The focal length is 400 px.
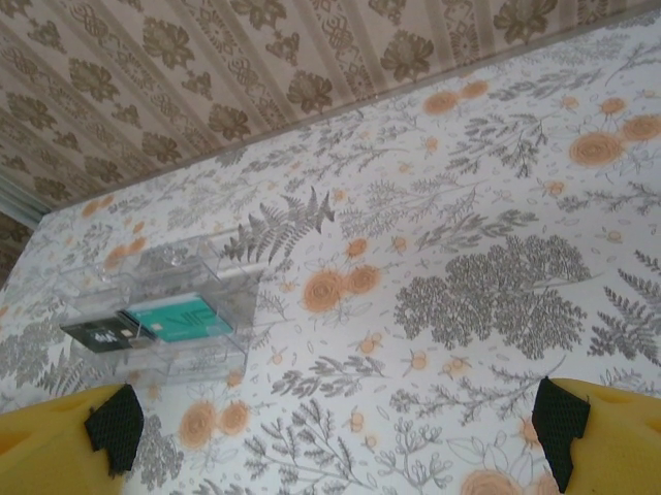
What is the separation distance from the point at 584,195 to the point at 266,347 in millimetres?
317

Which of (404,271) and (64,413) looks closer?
(64,413)

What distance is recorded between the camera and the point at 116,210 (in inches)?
26.22

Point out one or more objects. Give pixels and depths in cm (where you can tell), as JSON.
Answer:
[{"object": "dark card", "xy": [103, 335], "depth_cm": 42.1}, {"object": "clear plastic box", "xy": [222, 273]}, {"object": "teal card", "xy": [178, 318], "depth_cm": 38.0}]

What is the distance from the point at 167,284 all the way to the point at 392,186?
0.967 feet

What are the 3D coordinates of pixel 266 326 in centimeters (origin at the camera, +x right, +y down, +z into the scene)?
(-6.7, 8.0, 40.7)

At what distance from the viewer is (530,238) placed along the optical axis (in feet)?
1.118

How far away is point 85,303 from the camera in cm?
53.6

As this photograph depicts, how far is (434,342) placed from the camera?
0.327 m

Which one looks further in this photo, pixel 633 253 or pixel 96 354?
pixel 96 354

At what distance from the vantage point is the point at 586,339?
0.283 m

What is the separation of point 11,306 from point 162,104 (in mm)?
407

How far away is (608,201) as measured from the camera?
0.329m

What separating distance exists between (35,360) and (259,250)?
1.165 ft

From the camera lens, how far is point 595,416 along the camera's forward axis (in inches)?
2.91

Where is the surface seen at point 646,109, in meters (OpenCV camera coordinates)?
(0.283, -0.124, 0.361)

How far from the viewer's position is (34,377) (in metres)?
0.518
